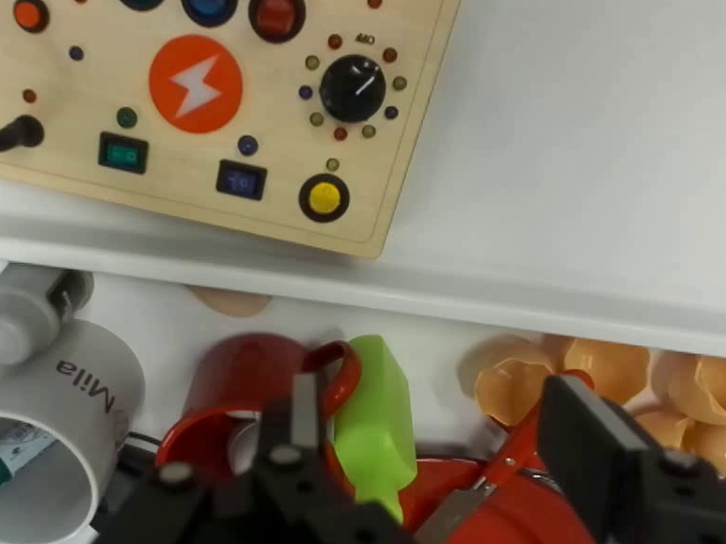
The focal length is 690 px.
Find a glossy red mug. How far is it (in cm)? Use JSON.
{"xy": [251, 365], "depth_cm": 34.8}
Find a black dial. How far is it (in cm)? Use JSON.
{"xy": [352, 83], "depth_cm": 27.7}
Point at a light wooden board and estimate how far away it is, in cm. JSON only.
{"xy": [17, 62], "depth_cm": 28.8}
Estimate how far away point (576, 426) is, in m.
0.153
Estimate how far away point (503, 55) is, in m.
0.300
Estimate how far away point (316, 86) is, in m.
0.284
